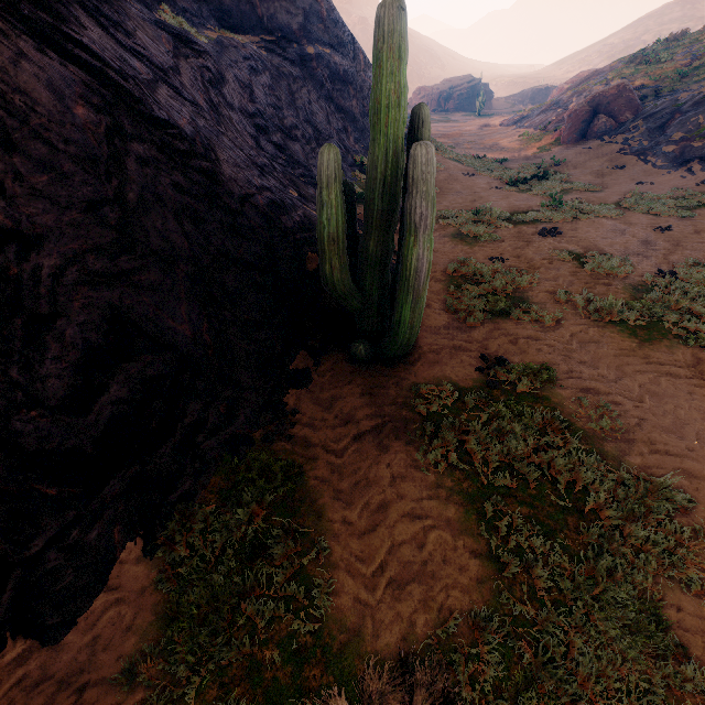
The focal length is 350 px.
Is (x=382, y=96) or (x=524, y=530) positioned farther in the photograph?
(x=382, y=96)

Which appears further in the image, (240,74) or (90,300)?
(240,74)

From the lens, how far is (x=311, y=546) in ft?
10.7

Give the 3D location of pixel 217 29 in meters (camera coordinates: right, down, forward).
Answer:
(-4.95, -11.85, 12.92)

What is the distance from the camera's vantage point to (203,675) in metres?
2.56

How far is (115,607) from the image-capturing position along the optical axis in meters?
2.91

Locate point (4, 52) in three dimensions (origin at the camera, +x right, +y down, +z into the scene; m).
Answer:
(-3.04, -2.62, 3.08)

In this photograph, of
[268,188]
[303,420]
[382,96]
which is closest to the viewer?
[382,96]

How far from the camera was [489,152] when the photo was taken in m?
23.4

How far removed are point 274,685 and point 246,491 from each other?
155 centimetres

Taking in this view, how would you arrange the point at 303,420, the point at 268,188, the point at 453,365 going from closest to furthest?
the point at 303,420
the point at 453,365
the point at 268,188

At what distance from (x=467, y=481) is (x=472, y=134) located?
36.6 metres

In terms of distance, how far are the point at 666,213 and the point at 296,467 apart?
14204mm

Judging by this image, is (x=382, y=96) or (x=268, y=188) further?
(x=268, y=188)

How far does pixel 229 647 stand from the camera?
2625 mm

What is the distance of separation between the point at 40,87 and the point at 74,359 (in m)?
2.54

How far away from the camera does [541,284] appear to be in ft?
25.4

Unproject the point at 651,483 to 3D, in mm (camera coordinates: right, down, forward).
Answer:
(3097, 1352, 3650)

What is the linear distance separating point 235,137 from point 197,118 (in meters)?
1.77

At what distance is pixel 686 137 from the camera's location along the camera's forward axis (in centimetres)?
1570

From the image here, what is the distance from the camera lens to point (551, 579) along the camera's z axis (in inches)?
122

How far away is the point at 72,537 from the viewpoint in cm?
304

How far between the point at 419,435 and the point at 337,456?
1.02m
